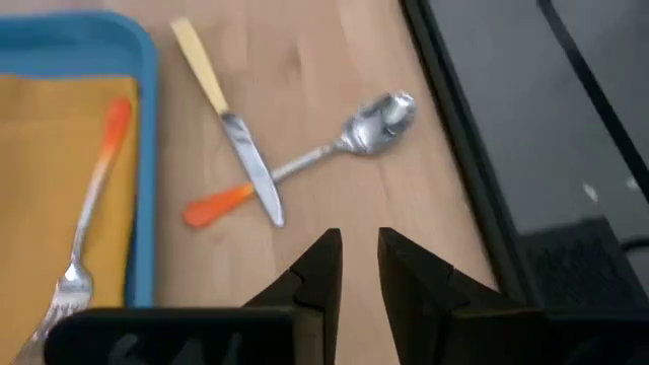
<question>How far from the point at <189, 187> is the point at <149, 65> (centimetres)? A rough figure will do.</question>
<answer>That's roughly 11 centimetres.</answer>
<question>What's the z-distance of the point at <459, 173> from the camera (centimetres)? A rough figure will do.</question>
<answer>Roughly 27 centimetres from the viewpoint.</answer>
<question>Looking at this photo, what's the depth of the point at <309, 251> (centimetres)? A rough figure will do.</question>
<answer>The point at <309, 251> sits about 8 centimetres away.</answer>
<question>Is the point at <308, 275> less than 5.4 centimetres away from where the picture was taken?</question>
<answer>nope</answer>
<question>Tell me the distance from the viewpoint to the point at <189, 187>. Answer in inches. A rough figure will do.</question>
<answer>About 10 inches from the camera.</answer>
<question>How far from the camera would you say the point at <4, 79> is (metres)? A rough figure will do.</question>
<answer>About 0.26 metres.</answer>
